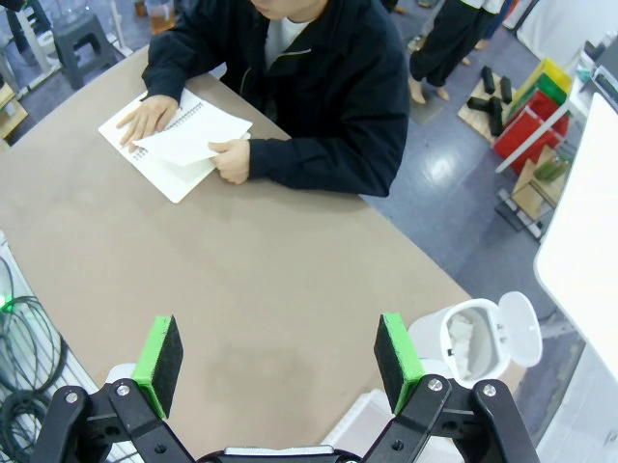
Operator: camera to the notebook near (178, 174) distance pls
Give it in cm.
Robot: Around 64.2 cm.
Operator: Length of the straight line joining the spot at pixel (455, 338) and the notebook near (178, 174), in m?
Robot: Around 0.589 m.
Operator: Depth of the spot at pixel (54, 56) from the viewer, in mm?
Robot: Around 1690 mm.
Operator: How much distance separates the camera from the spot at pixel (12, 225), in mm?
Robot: Around 550 mm.
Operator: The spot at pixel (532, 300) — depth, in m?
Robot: Around 1.672 m.
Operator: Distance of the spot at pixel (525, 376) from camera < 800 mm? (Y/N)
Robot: N.
